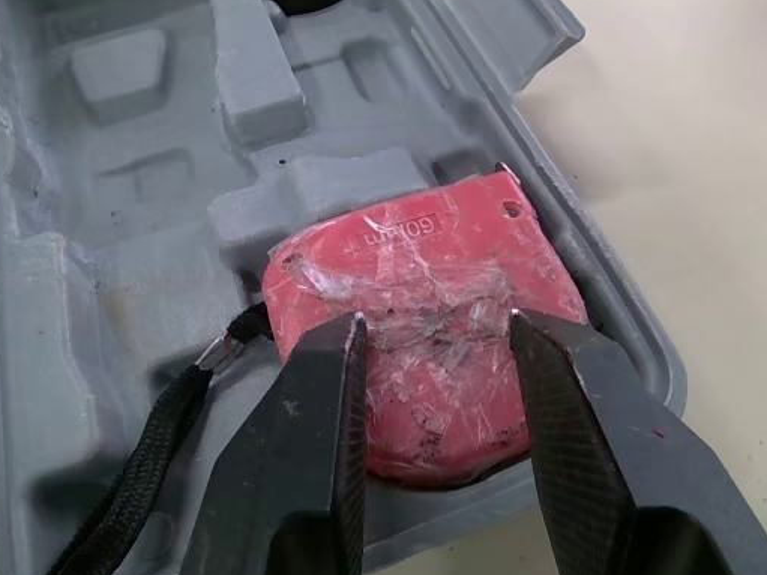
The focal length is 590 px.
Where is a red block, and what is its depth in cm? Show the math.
Location: (436, 266)
Edge pixels: (371, 207), (499, 462)
Apparent span = sqrt((499 - 371)**2 + (462 - 207)**2) = 285 px
Actual span ~ 5.4 cm
Depth = focal length * actual span / apparent span = 590 * 5.4 / 285 = 11.2 cm
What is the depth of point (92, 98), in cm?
15.5
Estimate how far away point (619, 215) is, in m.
0.14
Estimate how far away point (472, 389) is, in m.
0.10
